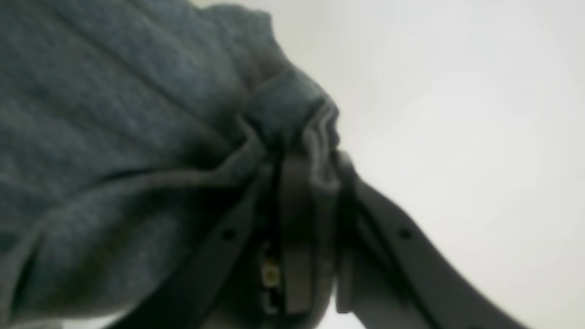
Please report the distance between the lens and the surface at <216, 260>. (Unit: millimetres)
77 millimetres.

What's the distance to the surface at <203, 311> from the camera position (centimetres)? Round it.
Around 6 centimetres.

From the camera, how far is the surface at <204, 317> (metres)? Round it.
Close to 0.06 metres.

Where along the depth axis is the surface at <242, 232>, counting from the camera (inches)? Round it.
3 inches from the camera.

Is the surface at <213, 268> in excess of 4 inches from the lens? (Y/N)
N

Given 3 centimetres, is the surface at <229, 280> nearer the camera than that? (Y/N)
N

